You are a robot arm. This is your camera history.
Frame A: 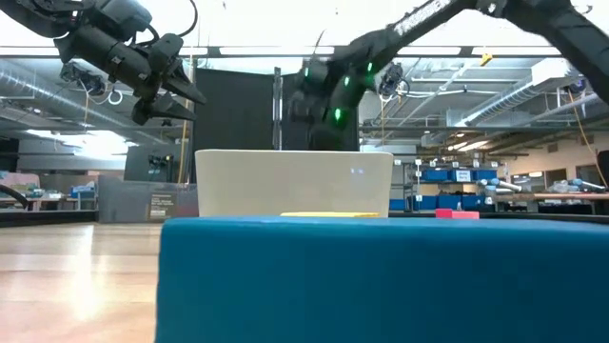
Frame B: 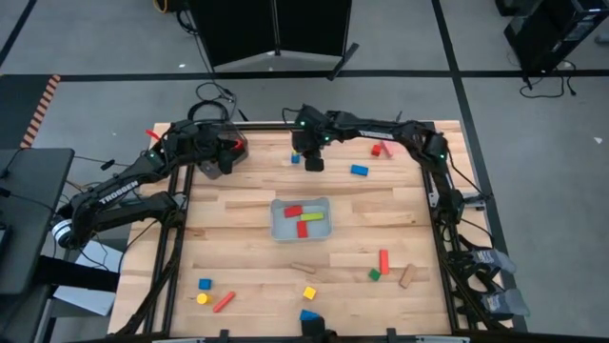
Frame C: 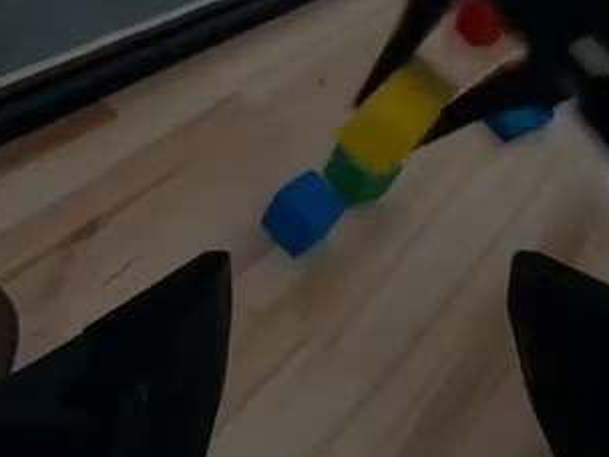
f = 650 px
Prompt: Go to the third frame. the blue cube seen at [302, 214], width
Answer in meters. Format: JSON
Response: {"result_m": 0.043}

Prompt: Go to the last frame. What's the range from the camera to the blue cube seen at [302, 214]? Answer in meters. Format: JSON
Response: {"result_m": 0.342}

